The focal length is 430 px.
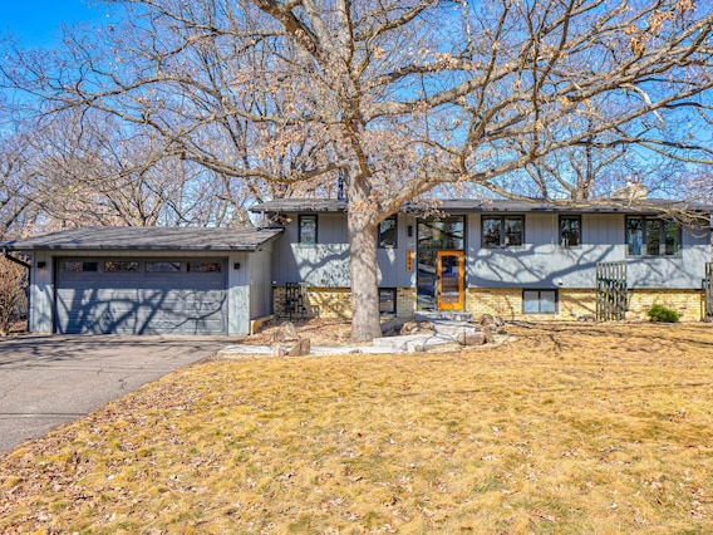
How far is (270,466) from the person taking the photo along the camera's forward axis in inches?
138

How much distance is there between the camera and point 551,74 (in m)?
7.91

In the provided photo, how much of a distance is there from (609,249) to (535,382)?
10134 millimetres

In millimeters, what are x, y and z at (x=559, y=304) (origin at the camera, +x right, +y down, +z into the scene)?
(6759, 1232, 14162)

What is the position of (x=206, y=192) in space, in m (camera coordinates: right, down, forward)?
(-7.60, -3.80, 22.18)

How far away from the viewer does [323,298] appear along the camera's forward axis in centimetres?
1439

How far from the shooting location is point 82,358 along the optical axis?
8394 mm

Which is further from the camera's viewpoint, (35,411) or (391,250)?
(391,250)

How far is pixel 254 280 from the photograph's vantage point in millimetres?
12312

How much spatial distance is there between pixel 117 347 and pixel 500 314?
11.0m

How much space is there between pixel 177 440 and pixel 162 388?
86.4 inches

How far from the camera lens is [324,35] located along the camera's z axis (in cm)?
955

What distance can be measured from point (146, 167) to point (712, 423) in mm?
9732

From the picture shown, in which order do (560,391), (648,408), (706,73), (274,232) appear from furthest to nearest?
(274,232) → (706,73) → (560,391) → (648,408)

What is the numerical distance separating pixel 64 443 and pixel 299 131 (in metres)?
6.85

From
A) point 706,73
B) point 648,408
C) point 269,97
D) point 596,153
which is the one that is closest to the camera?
point 648,408

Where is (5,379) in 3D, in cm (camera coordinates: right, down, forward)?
(-523, 168, 662)

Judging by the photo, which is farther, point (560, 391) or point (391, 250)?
point (391, 250)

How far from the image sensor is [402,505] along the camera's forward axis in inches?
112

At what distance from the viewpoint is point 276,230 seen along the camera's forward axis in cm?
1374

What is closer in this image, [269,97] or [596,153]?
[596,153]

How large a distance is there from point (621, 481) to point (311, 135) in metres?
8.70

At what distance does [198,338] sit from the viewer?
11.3m
